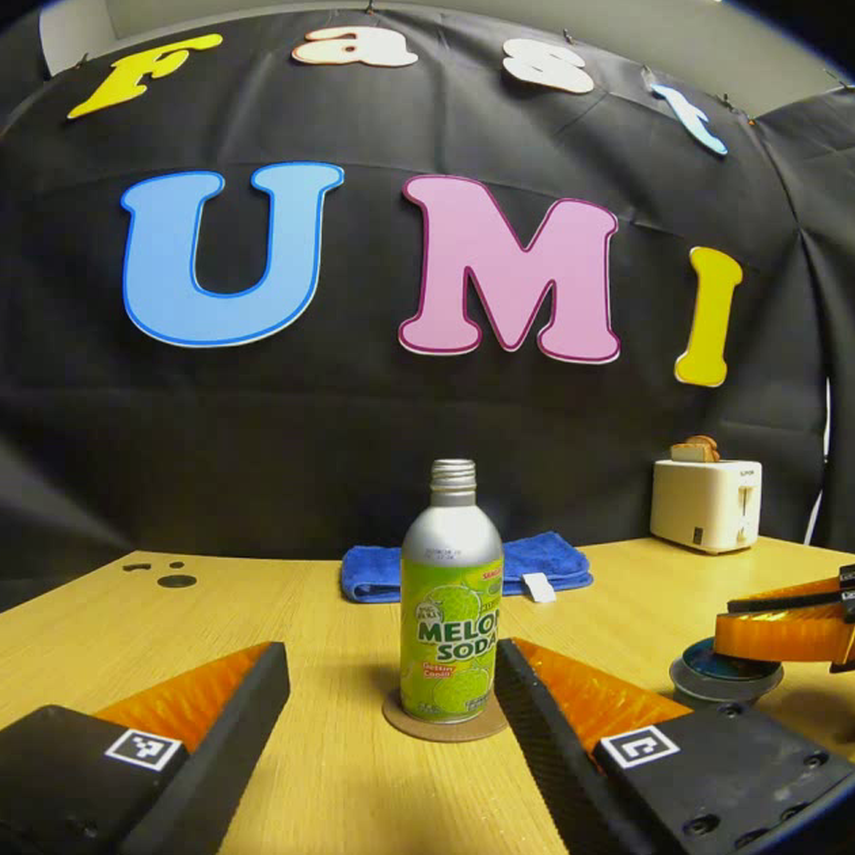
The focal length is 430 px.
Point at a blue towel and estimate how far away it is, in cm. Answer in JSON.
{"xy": [538, 553], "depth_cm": 57.7}
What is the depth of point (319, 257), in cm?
52.9
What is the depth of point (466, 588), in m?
0.226
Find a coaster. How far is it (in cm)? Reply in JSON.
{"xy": [483, 726], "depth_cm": 22.6}
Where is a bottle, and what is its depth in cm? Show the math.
Pixel: (453, 553)
Endpoints: (400, 590), (501, 591)
Size in the image = sqrt((501 - 400)**2 + (591 - 590)**2) = 101 px
Physical size ~ 5.8 cm
Distance from the camera = focal length * physical size / size in the image = 430 * 5.8 / 101 = 24.7 cm
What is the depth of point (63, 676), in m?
0.231
